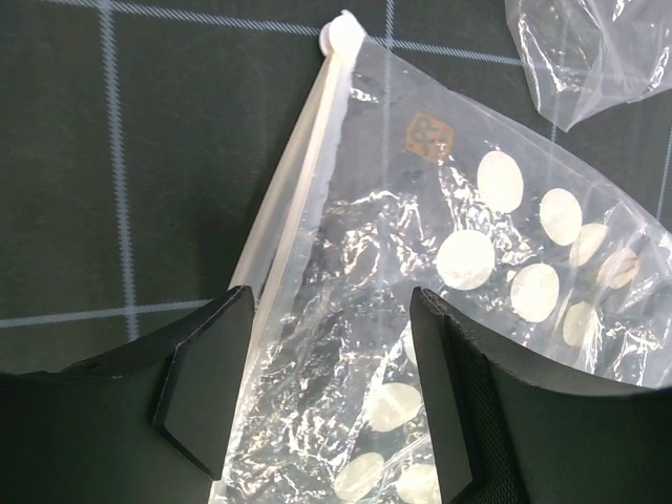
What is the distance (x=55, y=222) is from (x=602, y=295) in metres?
0.26

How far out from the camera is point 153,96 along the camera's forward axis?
0.15m

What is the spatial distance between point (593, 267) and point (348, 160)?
5.98 inches

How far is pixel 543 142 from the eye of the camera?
0.22 m

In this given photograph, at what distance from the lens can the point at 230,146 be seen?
16.0 cm

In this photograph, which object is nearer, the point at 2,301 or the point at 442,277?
the point at 2,301

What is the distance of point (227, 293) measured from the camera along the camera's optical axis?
0.439 ft

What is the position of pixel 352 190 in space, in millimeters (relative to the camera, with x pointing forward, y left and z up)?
(182, -6, 27)

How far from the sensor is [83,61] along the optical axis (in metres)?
0.14

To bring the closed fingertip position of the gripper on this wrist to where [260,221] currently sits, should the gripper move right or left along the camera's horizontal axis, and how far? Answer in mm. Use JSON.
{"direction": "left", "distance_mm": 29}

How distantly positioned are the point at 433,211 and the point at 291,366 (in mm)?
97

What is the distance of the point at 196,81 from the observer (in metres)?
0.15

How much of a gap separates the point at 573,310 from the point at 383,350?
0.364 ft

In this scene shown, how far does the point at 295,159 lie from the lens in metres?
0.17

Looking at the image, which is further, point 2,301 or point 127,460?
point 2,301

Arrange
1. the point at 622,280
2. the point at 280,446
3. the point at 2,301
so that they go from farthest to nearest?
the point at 622,280
the point at 280,446
the point at 2,301

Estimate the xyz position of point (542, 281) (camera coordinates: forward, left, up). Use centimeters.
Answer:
(21.5, -10.8, -1.6)

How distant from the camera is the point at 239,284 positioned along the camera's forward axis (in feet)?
0.56

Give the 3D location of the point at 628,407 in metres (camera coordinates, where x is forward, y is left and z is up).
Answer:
(0.043, -0.031, -0.017)

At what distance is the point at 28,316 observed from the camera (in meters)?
0.14

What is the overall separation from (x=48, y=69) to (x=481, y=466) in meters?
0.17

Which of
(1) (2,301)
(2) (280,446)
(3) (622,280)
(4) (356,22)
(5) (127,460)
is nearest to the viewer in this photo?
(5) (127,460)

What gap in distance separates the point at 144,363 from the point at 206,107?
109 mm

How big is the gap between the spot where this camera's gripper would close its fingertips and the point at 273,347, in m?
0.04

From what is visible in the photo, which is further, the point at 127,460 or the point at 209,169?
the point at 209,169

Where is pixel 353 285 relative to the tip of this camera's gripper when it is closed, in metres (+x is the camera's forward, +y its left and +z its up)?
(0.037, -0.010, 0.003)

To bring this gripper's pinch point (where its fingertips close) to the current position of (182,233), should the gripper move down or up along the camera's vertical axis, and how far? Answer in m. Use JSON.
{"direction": "up", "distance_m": 0.025}
